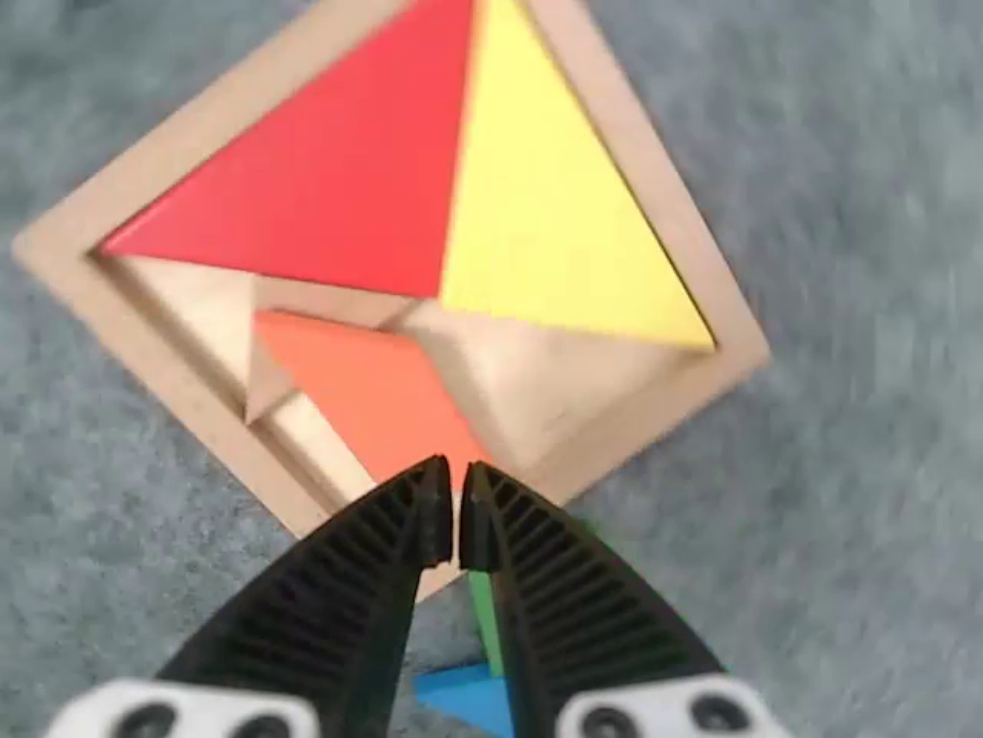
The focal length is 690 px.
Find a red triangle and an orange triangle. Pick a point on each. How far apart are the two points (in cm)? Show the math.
Red triangle: pixel (329, 192), depth ≈ 14.3 cm
Orange triangle: pixel (374, 383), depth ≈ 16.0 cm
Gap across the image ≈ 4.0 cm
Depth gap = 16.0 - 14.3 = 1.7 cm
Total distance = sqrt(gap across the image^2 + depth gap^2) = sqrt(4.0^2 + 1.7^2) = 4.3 cm
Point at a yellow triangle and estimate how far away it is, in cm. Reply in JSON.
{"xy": [550, 242], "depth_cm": 15.6}
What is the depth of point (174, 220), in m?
0.139
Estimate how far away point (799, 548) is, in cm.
20.9
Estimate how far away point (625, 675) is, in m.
0.080
